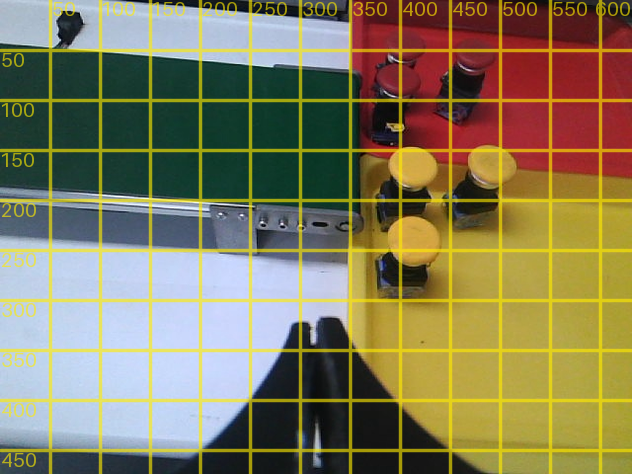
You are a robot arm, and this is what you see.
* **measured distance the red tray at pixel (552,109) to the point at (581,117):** 1.2 inches
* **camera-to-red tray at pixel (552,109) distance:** 20.6 inches
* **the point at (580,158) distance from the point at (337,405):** 19.4 inches
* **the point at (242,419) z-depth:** 2.9 inches
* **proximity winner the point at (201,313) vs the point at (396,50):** the point at (201,313)
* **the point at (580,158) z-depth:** 19.1 inches
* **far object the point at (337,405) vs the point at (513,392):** the point at (513,392)
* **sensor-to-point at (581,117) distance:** 20.4 inches
